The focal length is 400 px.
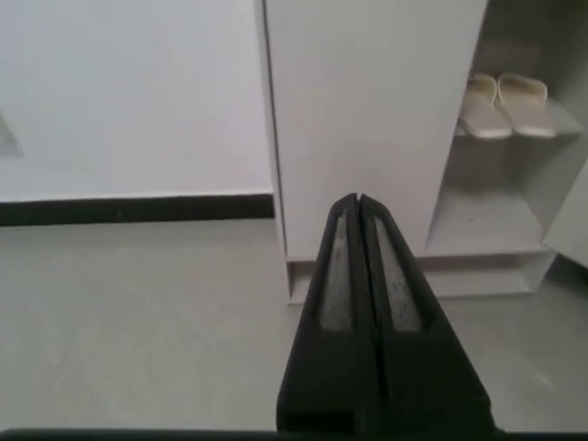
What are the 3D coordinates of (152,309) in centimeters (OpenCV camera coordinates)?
(-28.1, 17.8, 82.8)

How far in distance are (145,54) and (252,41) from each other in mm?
197

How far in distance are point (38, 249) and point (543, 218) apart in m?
1.073

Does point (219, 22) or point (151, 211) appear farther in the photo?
point (151, 211)

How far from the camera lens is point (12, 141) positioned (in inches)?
34.08

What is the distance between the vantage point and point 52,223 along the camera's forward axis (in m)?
0.997

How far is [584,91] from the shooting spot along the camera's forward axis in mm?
605

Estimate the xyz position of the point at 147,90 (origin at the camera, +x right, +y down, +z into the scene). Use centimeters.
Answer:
(-27.5, -24.8, 78.9)

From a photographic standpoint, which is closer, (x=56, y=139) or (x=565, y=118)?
(x=565, y=118)

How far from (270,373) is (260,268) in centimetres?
23.2

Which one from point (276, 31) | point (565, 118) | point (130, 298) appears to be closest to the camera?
point (276, 31)

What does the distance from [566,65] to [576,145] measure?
0.143m

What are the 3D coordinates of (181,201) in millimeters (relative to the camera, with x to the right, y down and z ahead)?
(-255, -44, 951)

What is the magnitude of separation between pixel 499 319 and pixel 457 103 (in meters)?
0.476

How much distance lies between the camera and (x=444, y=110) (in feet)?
1.693

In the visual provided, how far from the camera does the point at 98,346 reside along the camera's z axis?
779 mm

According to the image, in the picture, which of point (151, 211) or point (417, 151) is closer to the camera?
point (417, 151)

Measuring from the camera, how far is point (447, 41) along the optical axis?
456mm

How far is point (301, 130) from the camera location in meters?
0.525

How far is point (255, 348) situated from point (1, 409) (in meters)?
0.435

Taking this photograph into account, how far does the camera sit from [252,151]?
87.5 cm

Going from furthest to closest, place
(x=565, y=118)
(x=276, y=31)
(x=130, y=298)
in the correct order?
1. (x=130, y=298)
2. (x=565, y=118)
3. (x=276, y=31)

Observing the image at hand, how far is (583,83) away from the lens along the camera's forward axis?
60.8 centimetres
